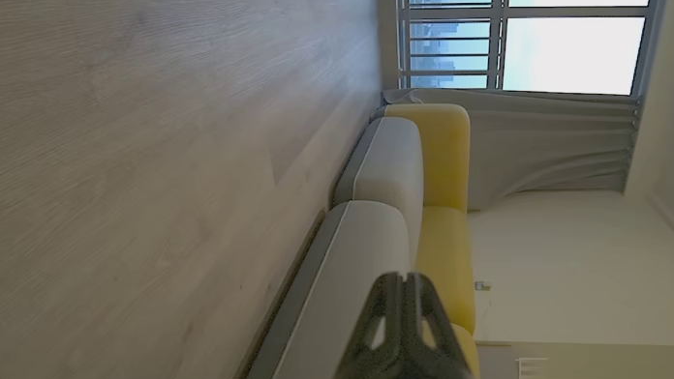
Find how much deeper pixel 657,199 is than pixel 6,175 in this image.
A: 7.3m B: 3.0m C: 11.5m D: 4.7m
B
Find how much deeper pixel 281,143 is than pixel 127,129 in this image.
A: 0.2m B: 0.4m C: 0.1m D: 0.7m
D
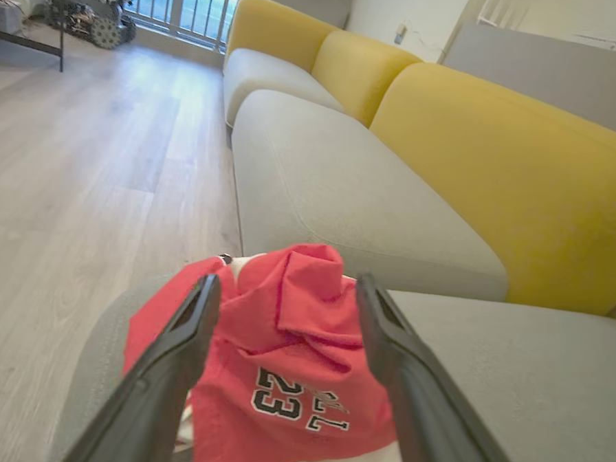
Find how much deeper pixel 86,58 is than pixel 504,280 in this image.
A: 1.3m B: 0.7m
A
Find how much deeper pixel 381,34 is than pixel 385,225 in this image.
A: 2.4m B: 1.7m
B
